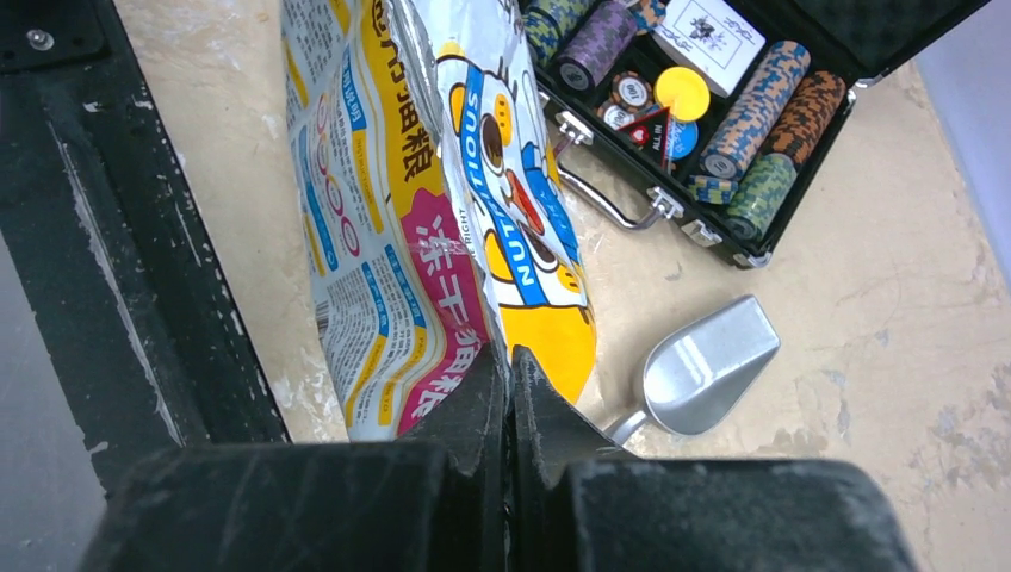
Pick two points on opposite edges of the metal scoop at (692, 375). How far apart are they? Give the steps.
Actual size: about 7.7 cm
Edge pixels: (657, 345), (731, 408)
Size in pixels = sqrt((731 - 657)^2 + (408 - 345)^2) = 97 px
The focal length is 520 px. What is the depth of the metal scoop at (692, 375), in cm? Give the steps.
Distance = focal length * actual size / size in pixels = 520 * 7.7 / 97 = 41.3 cm
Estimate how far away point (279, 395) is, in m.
0.37
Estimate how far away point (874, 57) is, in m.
0.46
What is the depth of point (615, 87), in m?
0.44
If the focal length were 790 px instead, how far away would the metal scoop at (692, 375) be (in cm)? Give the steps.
Distance = focal length * actual size / size in pixels = 790 * 7.7 / 97 = 62.7 cm
